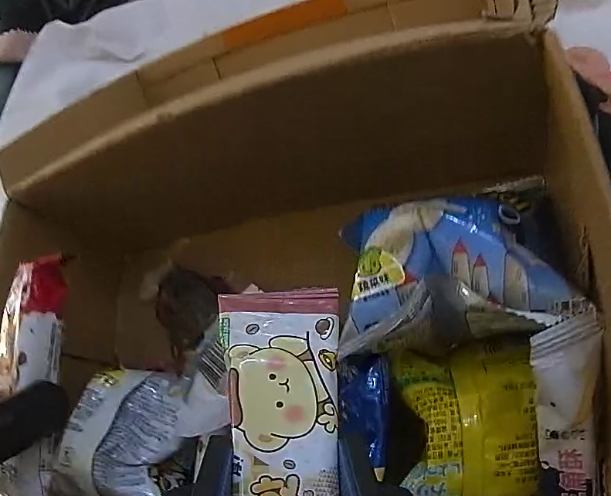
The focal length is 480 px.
What distance is the spot at (x=467, y=316) from the camera at?
A. 15.8 cm B. 7.3 cm C. 34.1 cm
A
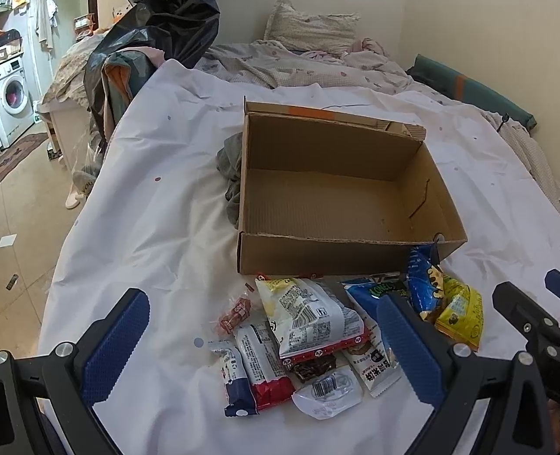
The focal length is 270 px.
What distance is the spot at (x=375, y=433) from the camera at?
A. 9.0 cm B. 27.4 cm C. 18.9 cm D. 13.0 cm
C
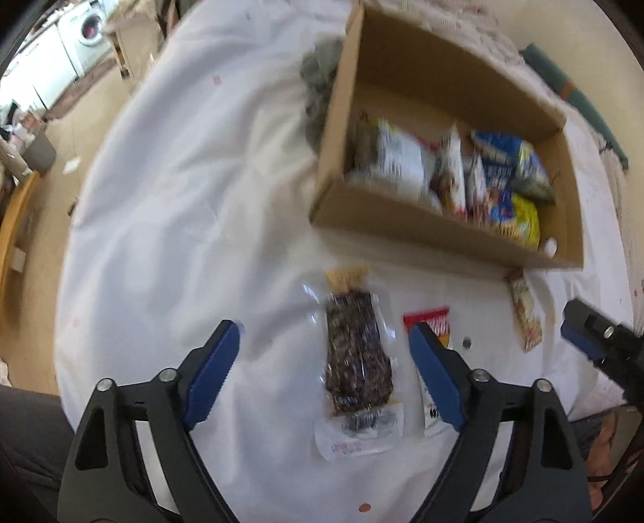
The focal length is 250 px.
What distance is the spot at (x=357, y=331) from the camera at?
A. 17.0 cm B. 72.2 cm C. 148.5 cm D. 35.1 cm
A
